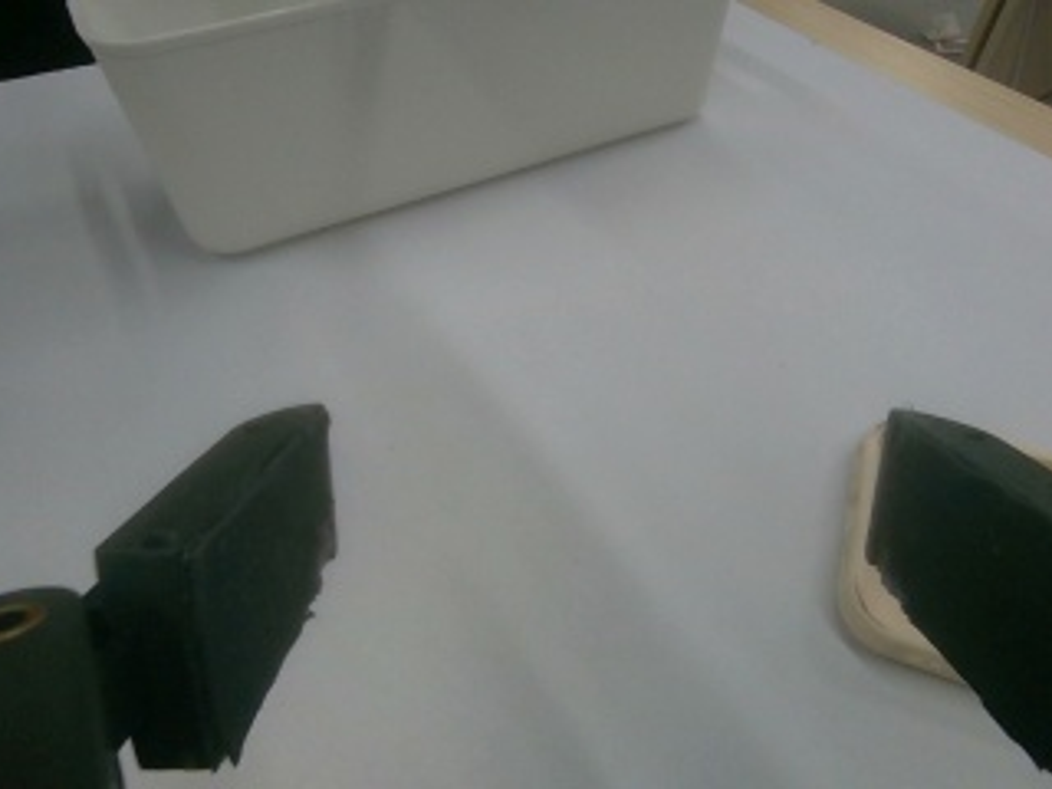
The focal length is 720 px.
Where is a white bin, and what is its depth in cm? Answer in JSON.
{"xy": [320, 110], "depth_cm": 27.2}
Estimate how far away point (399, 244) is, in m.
0.307
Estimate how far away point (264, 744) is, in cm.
18.0
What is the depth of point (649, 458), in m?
0.235
